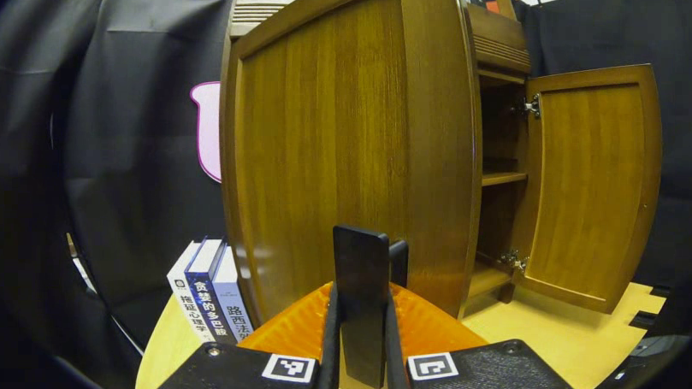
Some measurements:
(1) How far into the scene is pixel (x=204, y=81), counting from the camera? Answer in a sentence.
Solution: The depth of pixel (x=204, y=81) is 55.8 cm.
(2) camera to pixel (x=560, y=107) distance pls
Answer in a sentence.
Solution: From the viewpoint of this photo, pixel (x=560, y=107) is 35.9 cm away.
(3) camera to pixel (x=482, y=309) distance pls
Answer in a sentence.
Solution: Looking through the camera, pixel (x=482, y=309) is about 57.0 cm away.
